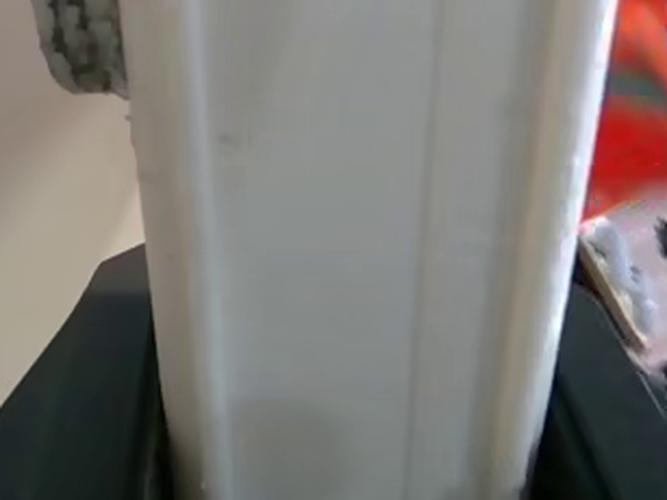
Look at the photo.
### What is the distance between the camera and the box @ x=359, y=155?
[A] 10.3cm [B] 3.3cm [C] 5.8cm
C

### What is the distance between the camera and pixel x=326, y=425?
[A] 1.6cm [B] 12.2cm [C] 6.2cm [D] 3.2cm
C

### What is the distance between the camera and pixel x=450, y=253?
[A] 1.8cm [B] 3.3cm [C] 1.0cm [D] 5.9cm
D

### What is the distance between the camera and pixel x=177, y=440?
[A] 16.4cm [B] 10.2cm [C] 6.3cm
C

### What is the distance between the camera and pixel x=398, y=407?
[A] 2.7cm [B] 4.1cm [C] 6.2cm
C

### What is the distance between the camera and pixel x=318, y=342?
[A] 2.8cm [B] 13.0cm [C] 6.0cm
C

